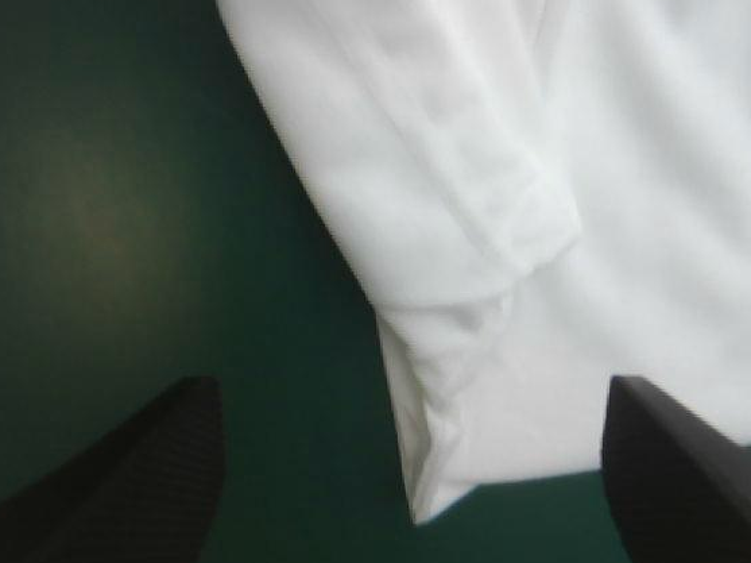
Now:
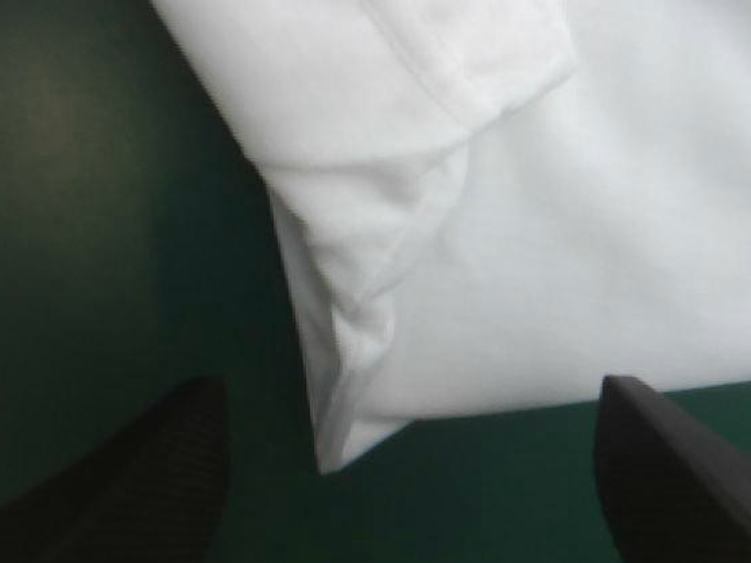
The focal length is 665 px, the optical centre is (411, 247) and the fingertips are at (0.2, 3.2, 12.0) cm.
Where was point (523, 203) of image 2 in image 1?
[552, 327]
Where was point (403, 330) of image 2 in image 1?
[471, 418]
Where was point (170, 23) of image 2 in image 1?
[327, 218]
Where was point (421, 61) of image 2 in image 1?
[483, 240]
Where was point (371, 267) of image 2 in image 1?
[451, 374]
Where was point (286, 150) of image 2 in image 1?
[397, 297]
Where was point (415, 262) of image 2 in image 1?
[479, 370]
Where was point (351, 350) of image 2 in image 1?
[438, 431]
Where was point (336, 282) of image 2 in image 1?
[427, 384]
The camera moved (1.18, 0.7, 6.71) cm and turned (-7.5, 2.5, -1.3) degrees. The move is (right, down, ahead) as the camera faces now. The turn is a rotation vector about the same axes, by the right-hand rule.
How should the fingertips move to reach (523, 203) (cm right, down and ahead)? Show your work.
Same point in image 1: (552, 327)
Lens distortion: small
Corrected for the turn = (552, 327) rotated by (7.5, -2.5, 1.3) degrees = (520, 242)
Shift in y = 242 - 203 = 39 px
Pixels from centre = 242 - 247 = -5 px
Depth = (focal length * move down - pixels from centre * move ahead) / shift = (665 * 0.7 - (-5) * 6.71) / 39 = (465.5 - (-33.55)) / 39 = 499.05 / 39 = 12.8 cm
Right of the camera = (x - centre x) * depth / focal length = (523 - 411) * 12.8 / 665 = 2.2 cm
Down from the camera = (y - centre y) * depth / focal length = (203 - 247) * 12.8 / 665 = -0.8 cm
From the fingertips = (right, down, depth) - fingertips = (2.2, -0.8, 12.8) - (0.2, 3.2, 12.0) = (2.0, -4.0, 0.8) cm
Between the fingers? no
